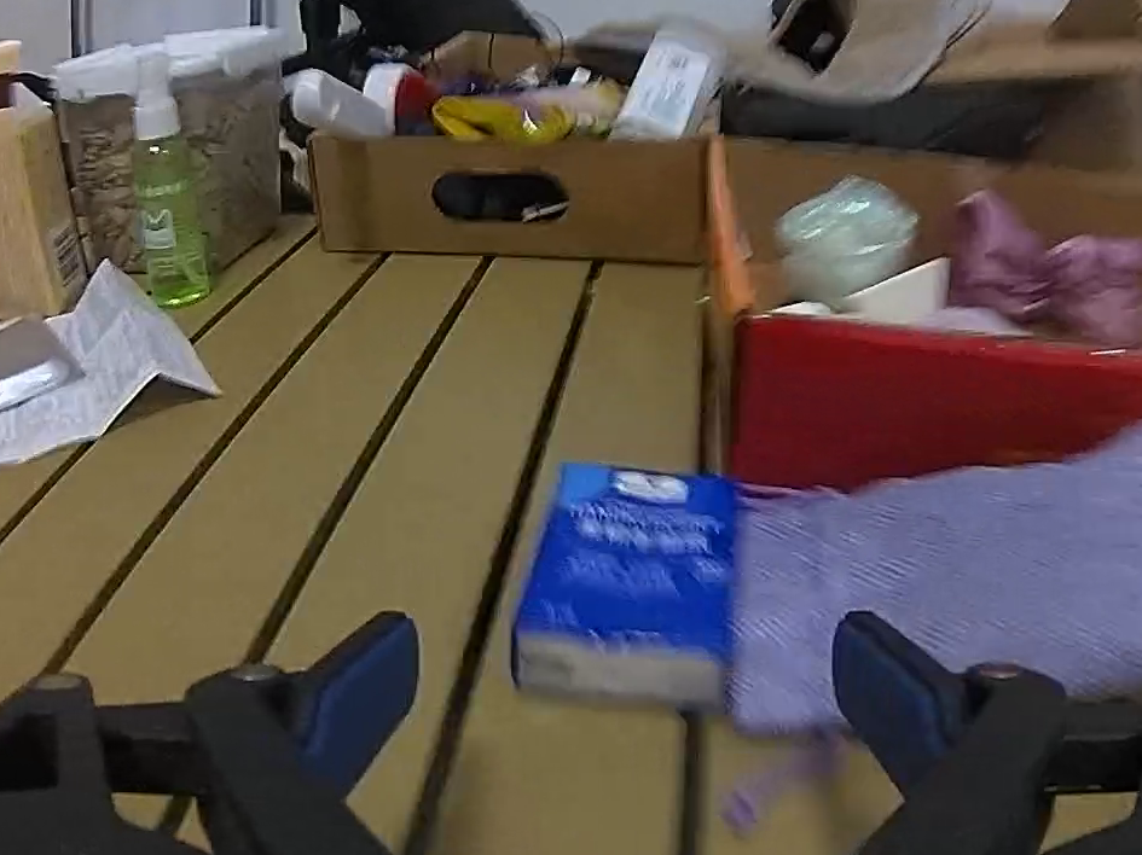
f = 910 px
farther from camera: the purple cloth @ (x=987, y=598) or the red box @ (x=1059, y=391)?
the red box
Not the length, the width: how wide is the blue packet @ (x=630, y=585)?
5.1 centimetres
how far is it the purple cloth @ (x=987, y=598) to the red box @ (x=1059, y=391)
7.9 centimetres
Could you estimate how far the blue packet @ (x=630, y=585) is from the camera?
21.9 centimetres
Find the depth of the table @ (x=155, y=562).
25.0 centimetres
